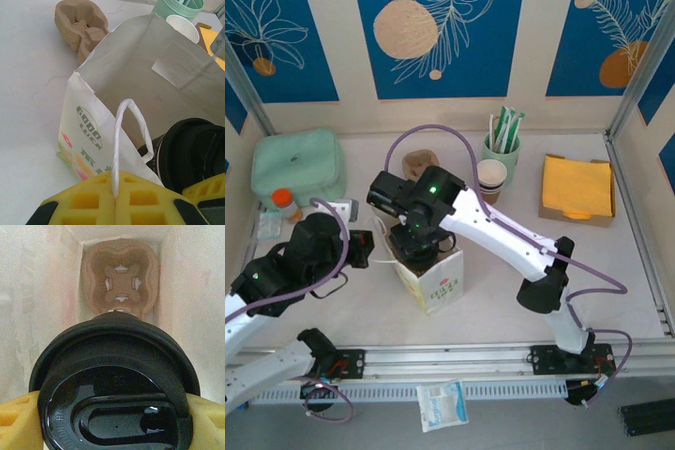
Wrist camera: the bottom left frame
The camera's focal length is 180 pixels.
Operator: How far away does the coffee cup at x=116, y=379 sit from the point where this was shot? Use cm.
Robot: Approx. 7.4 cm.
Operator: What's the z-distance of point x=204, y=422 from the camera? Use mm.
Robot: Approx. 66 mm.
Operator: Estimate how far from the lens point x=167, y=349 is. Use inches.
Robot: Approx. 3.3 in.
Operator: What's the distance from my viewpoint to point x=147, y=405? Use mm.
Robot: Approx. 75 mm.
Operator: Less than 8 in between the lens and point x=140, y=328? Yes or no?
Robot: Yes.
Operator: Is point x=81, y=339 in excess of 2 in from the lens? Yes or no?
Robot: Yes.
